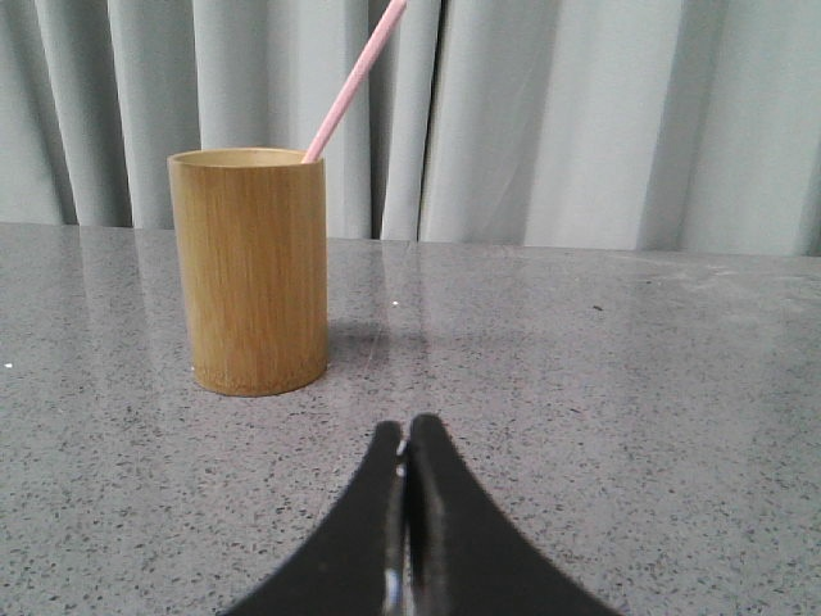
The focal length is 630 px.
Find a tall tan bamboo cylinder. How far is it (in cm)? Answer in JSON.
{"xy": [249, 204], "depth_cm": 31.6}
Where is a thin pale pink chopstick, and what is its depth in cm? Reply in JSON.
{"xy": [372, 51], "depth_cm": 32.4}
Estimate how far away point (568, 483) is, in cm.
28.6
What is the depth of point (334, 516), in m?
0.081
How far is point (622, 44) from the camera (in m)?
0.622
